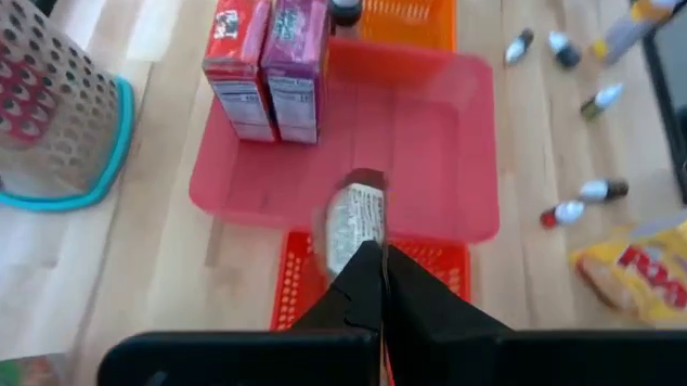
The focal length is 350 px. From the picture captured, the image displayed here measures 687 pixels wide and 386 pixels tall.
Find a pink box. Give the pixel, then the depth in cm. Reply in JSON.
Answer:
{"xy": [296, 65], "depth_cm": 25.4}

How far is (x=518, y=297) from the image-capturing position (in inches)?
13.08

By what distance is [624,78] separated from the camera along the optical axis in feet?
1.392

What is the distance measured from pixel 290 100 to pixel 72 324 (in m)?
0.270

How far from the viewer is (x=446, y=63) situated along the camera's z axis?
1.144 ft

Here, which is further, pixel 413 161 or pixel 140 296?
pixel 413 161

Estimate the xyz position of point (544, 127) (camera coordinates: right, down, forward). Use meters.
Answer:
(0.229, -0.075, 0.395)

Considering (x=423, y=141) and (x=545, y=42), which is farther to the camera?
(x=545, y=42)

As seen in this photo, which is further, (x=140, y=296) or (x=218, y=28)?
(x=140, y=296)

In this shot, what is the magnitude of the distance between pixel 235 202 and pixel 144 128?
128 mm

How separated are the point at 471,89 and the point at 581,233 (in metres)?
0.187

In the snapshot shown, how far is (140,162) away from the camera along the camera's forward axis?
0.353 meters

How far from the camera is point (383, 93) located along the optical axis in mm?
394

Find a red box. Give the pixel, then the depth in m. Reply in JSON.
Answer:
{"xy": [237, 65], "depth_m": 0.253}

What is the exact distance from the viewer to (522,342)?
0.113 ft

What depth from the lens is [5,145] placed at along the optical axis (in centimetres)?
24.9

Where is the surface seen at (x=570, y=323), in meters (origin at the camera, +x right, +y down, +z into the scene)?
(0.216, 0.124, 0.327)

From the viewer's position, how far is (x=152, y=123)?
0.367 m

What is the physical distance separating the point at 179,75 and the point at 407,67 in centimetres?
24.9

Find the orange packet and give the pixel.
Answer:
[355, 220]
